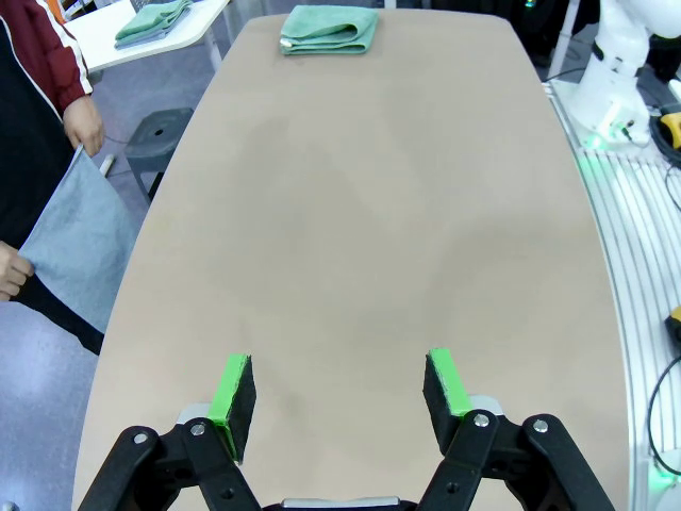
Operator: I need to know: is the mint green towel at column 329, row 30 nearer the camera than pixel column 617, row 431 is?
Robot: nope
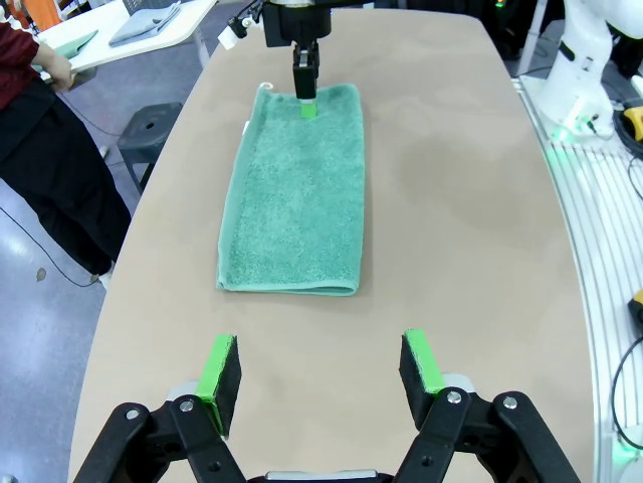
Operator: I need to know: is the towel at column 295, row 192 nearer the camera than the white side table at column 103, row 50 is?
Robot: yep
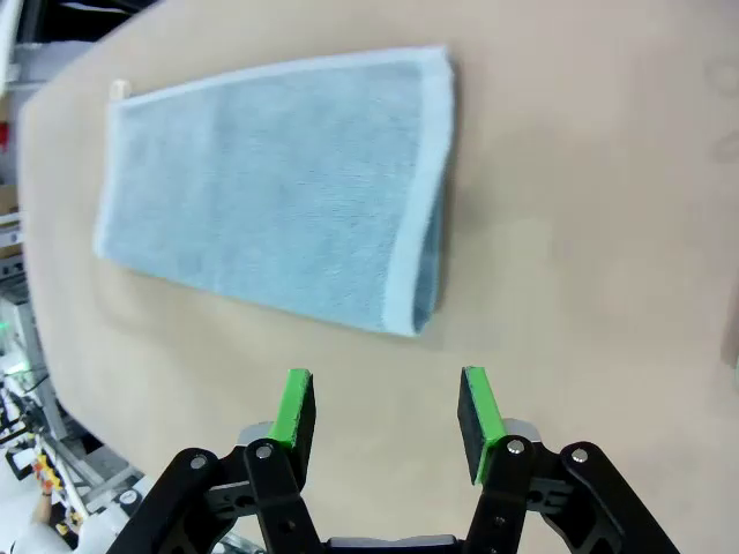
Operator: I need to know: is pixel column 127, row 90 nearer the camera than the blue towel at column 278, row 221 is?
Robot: nope
